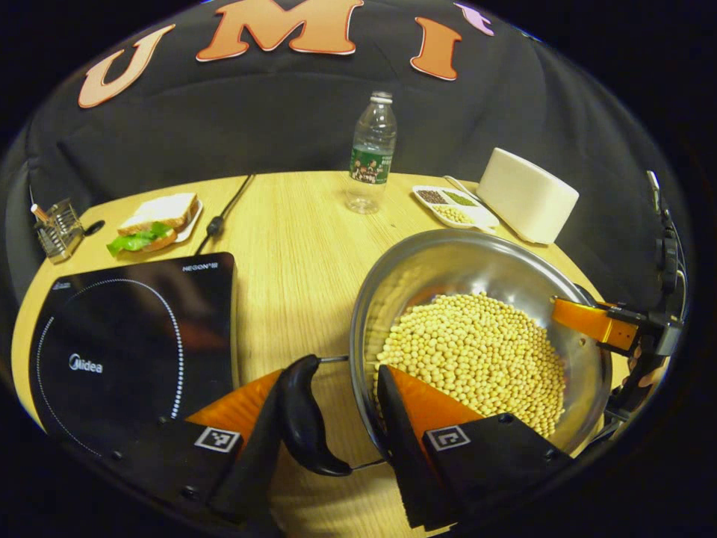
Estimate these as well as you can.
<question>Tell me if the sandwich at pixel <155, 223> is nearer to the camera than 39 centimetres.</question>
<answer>yes</answer>
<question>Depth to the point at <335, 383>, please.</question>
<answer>17.3 centimetres</answer>
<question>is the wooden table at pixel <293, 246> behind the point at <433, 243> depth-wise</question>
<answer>yes</answer>
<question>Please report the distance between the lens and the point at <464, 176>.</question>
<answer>72.6 centimetres</answer>
